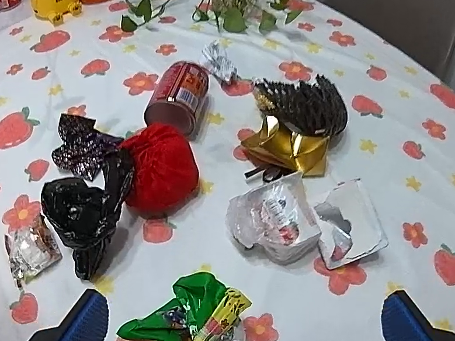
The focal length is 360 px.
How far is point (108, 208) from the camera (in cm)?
31.3
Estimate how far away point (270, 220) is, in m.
0.336
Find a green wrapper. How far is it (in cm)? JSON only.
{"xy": [200, 293], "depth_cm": 27.9}
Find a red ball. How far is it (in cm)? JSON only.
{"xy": [167, 170], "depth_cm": 34.8}
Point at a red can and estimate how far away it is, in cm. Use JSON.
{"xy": [177, 101], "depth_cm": 39.8}
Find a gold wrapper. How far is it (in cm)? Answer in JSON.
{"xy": [277, 146], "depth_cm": 40.2}
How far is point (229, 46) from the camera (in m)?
0.577
